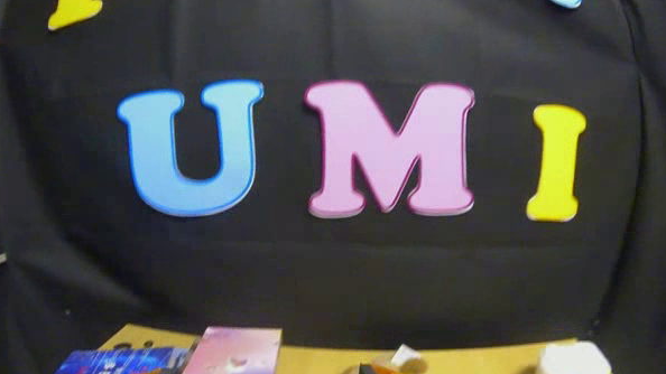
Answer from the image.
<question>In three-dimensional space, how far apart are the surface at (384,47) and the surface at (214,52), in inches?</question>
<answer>Approximately 14.1in.</answer>
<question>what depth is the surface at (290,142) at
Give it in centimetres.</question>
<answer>Approximately 74.6cm.</answer>
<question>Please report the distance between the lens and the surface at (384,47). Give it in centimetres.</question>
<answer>Approximately 72.7cm.</answer>
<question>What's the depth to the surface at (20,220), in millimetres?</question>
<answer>Approximately 741mm.</answer>
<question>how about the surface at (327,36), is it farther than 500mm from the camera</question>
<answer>Yes.</answer>
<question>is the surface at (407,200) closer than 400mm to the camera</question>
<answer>No.</answer>
